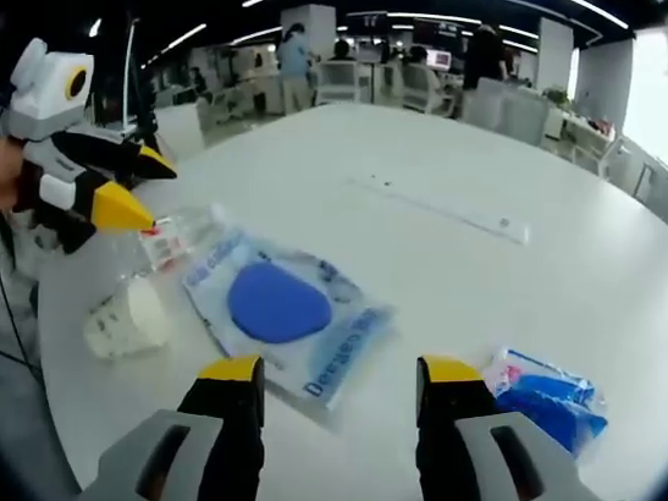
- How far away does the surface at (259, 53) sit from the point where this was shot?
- 3844 millimetres
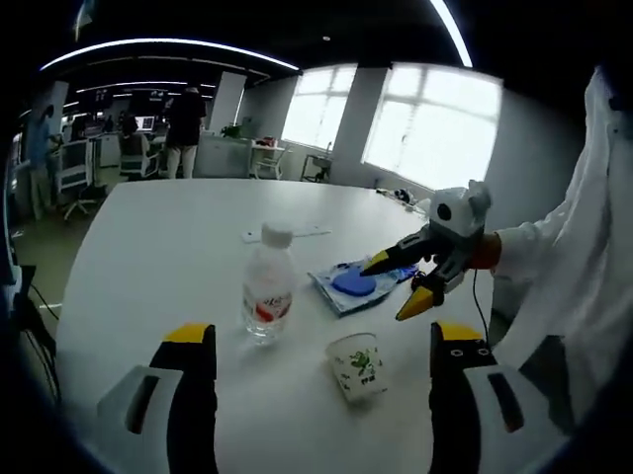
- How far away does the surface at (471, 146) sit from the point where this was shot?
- 1837 millimetres
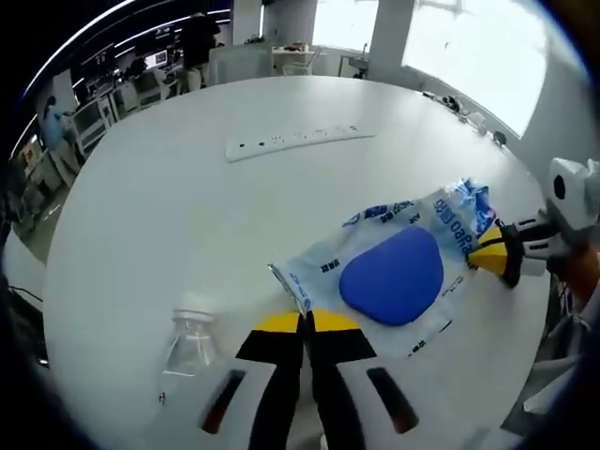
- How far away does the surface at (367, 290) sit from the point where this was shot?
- 135 millimetres
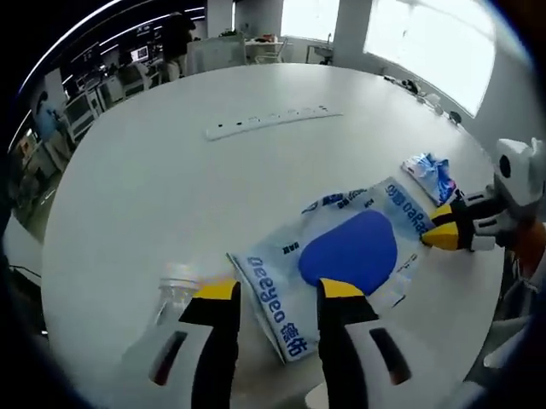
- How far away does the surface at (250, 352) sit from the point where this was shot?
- 107 millimetres
